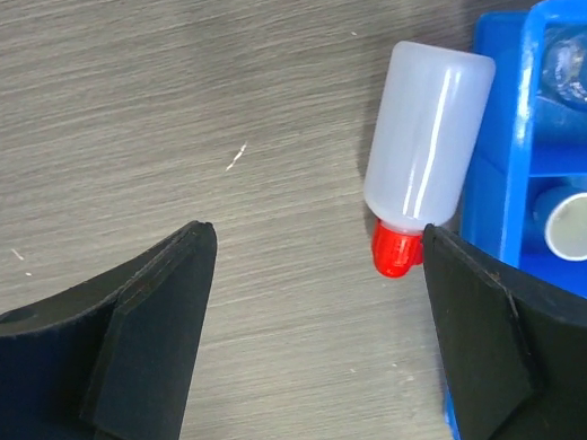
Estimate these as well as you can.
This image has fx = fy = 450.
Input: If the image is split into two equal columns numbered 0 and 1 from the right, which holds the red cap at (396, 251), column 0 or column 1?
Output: Column 0
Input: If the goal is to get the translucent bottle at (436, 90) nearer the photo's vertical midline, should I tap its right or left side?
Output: Right
